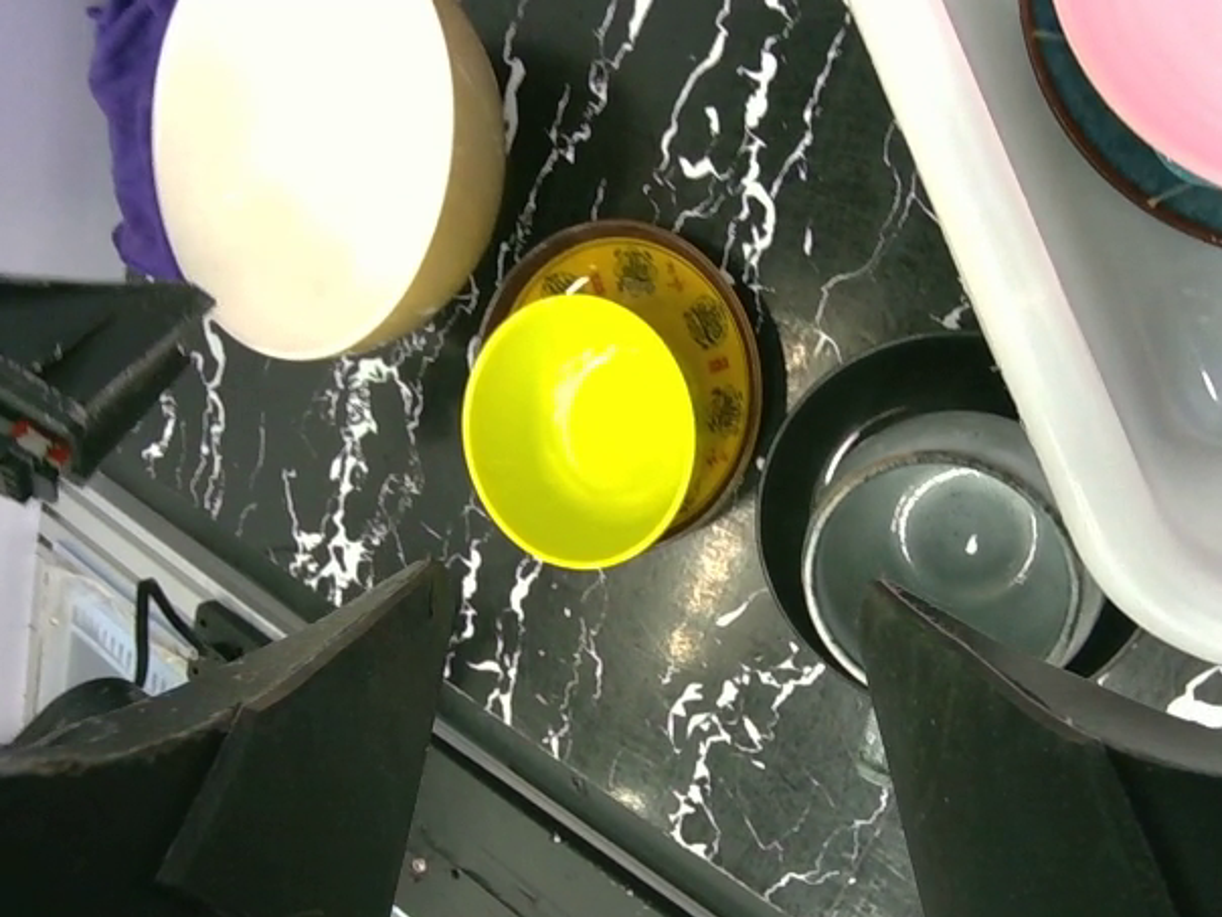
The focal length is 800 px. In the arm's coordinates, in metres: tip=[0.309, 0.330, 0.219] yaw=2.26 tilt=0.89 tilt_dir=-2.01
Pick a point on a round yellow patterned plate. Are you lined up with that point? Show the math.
Round yellow patterned plate: pixel (636, 264)
Where the gripper would land if lowered straight down: (820, 524)
Error right in the image ≈ -0.108 m
Error up in the image ≈ 0.103 m
Image right, in the arm's axes = (cos(yaw), sin(yaw)) = (cos(2.26), sin(2.26)) = (-0.636, 0.772)
Image up, in the arm's axes = (-sin(yaw), cos(yaw)) = (-0.772, -0.636)
Move = error right · image right + error up · image up = -0.108 · (-0.636, 0.772) + 0.103 · (-0.772, -0.636) = (-0.011, -0.149) m
New position = tip + move = (0.309, 0.330) + (-0.011, -0.149) = (0.298, 0.181) m
Distance to move = √((-0.011)² + (-0.149)²) = 0.149 m
Lined up (within 0.02 m)? 0.149 ≥ 0.02, so no
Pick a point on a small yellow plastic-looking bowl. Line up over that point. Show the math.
Small yellow plastic-looking bowl: pixel (577, 403)
Where the gripper would land if lowered straight down: (820, 524)
Error right in the image ≈ -0.136 m
Error up in the image ≈ 0.041 m
Image right, in the arm's axes = (cos(yaw), sin(yaw)) = (cos(2.26), sin(2.26)) = (-0.636, 0.772)
Image up, in the arm's axes = (-sin(yaw), cos(yaw)) = (-0.772, -0.636)
Move = error right · image right + error up · image up = -0.136 · (-0.636, 0.772) + 0.041 · (-0.772, -0.636) = (0.055, -0.131) m
New position = tip + move = (0.309, 0.330) + (0.055, -0.131) = (0.364, 0.199) m
Distance to move = √(0.055² + (-0.131)²) = 0.142 m
Lined up already (within 0.02 m)? 0.142 ≥ 0.02, so no
